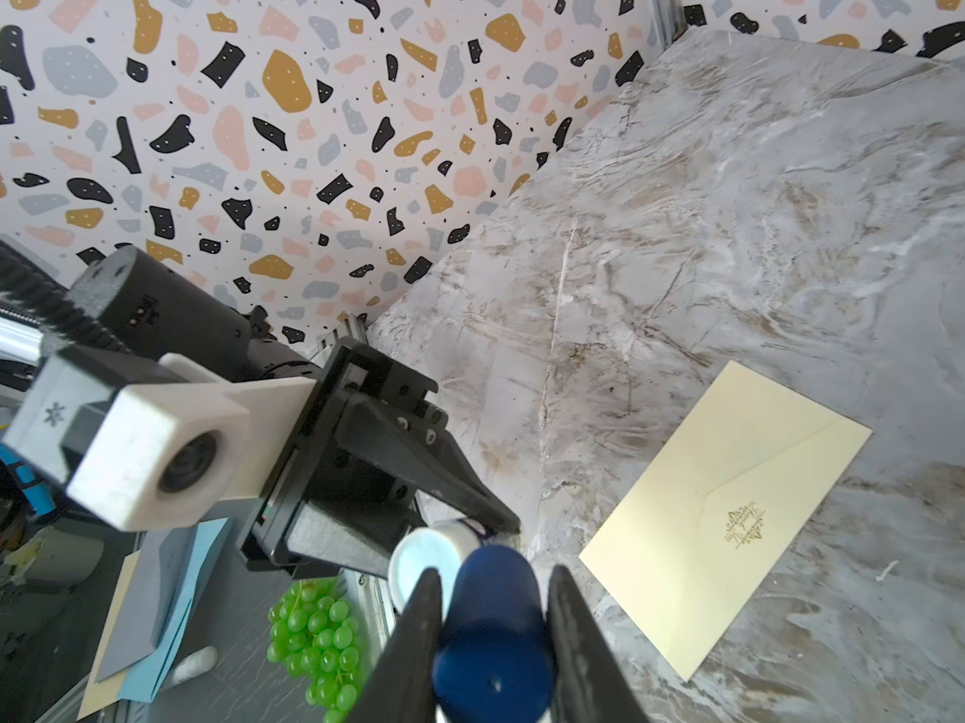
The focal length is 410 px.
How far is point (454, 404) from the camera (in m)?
0.533
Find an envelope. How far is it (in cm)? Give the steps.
Location: (723, 518)
Endpoints: (632, 620), (799, 394)
Size in pixels = sqrt((799 - 632)^2 + (620 - 394)^2) = 281 px
Actual size: about 22.0 cm
Depth = focal length * actual size / size in pixels = 410 * 22.0 / 281 = 32.1 cm
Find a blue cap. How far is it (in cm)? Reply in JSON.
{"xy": [493, 632], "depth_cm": 7.5}
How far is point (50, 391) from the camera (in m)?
0.108
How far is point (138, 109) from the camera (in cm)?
50.8
